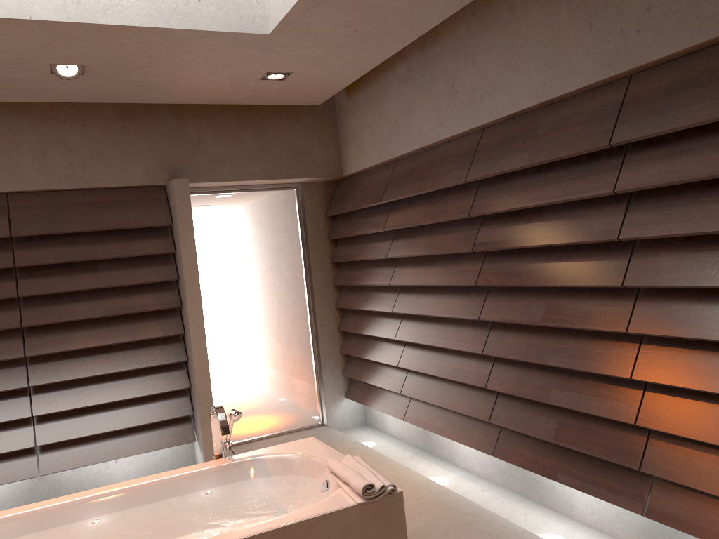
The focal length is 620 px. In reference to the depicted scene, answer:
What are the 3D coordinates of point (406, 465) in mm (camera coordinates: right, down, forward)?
(318, 1319, 4184)

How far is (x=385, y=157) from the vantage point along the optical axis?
4.29 meters

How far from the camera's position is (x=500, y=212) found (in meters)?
3.17

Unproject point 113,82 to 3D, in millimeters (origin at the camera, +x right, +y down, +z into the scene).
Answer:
(-1407, -1070, 3560)

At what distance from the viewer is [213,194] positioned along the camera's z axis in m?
4.78

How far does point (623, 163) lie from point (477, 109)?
102 centimetres

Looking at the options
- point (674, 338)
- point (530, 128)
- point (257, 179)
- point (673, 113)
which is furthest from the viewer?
point (257, 179)

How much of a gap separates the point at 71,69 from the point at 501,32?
7.37 feet

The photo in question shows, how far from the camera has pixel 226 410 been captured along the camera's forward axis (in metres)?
4.79

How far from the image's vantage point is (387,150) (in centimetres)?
427

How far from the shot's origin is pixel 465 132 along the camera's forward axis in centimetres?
351

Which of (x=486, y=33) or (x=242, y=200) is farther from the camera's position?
(x=242, y=200)

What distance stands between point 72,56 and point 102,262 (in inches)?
59.7

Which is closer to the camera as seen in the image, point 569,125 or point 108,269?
point 569,125

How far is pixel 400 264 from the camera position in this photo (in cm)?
426

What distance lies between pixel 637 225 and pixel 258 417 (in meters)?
3.37

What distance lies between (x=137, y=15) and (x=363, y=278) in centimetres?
247

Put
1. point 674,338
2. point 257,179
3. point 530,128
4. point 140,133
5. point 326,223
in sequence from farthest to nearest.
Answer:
1. point 326,223
2. point 257,179
3. point 140,133
4. point 530,128
5. point 674,338

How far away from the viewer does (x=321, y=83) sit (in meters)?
4.02

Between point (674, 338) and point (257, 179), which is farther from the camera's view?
point (257, 179)

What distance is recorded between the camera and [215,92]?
399 centimetres

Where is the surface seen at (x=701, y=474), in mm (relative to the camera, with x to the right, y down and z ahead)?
(1269, 760, 2313)

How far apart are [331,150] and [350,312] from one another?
1.31 meters
